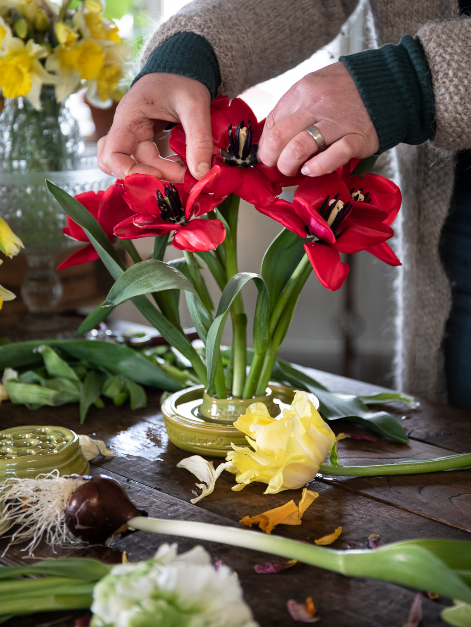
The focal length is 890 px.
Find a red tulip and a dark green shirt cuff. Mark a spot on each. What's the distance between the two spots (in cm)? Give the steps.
Red tulip: pixel (341, 220), depth: about 72.6 cm
Dark green shirt cuff: pixel (395, 91), depth: about 78.2 cm
Offset in the image plane: about 13.0 cm
Depth offset = 78.2 - 72.6 = 5.6 cm
Straight-line distance = sqrt(offset in the image plane^2 + depth offset^2) = sqrt(13.0^2 + 5.6^2) = 14.2 cm
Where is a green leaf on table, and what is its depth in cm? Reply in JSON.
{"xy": [341, 404], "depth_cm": 90.3}
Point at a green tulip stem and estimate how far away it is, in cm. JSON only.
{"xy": [238, 301], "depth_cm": 82.9}
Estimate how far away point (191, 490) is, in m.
0.747
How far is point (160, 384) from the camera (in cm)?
97.2
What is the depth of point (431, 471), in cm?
76.8
